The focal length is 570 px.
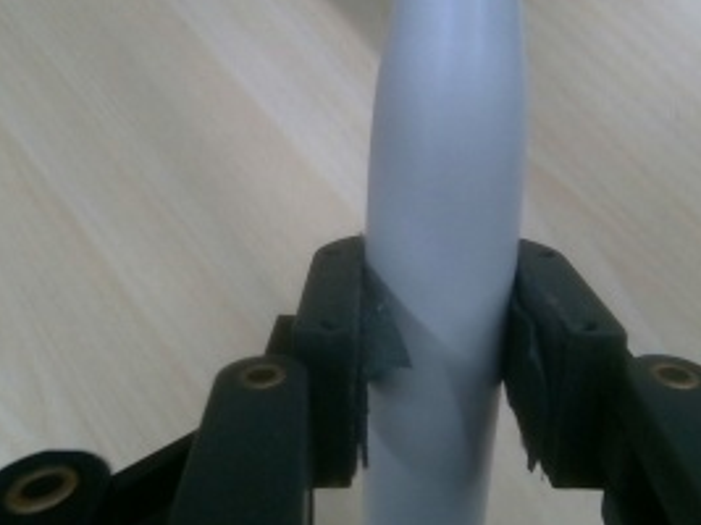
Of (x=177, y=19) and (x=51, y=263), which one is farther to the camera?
(x=177, y=19)

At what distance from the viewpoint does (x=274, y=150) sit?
8.79 inches

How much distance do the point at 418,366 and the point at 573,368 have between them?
0.97 inches

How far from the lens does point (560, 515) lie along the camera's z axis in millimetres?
192

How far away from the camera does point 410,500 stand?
9.7 cm

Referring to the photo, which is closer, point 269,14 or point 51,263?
point 51,263

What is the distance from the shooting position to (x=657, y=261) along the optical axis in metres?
0.214

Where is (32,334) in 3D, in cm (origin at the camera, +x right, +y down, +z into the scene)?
(-11.1, 2.5, 20.7)

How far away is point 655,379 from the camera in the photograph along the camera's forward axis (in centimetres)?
6.7

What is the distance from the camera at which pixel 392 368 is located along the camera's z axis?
0.299 ft

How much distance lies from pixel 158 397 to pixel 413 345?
0.140 m

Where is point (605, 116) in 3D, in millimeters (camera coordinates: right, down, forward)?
(105, -60, 228)

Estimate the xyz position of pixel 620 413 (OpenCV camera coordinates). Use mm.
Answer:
(33, 18, 68)

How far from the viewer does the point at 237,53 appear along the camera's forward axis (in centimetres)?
23.3

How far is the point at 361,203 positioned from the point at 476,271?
137 millimetres

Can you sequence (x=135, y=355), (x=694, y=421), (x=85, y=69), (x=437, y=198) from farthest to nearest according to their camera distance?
(x=85, y=69)
(x=135, y=355)
(x=437, y=198)
(x=694, y=421)

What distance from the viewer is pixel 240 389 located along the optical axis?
0.068 meters

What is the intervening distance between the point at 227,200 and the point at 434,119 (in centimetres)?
15.2

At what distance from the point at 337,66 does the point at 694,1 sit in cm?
16.3

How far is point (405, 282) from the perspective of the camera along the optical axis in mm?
86

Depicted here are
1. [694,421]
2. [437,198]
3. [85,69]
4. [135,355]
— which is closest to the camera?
[694,421]

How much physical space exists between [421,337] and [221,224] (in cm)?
14.4

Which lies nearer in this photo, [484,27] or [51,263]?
[484,27]
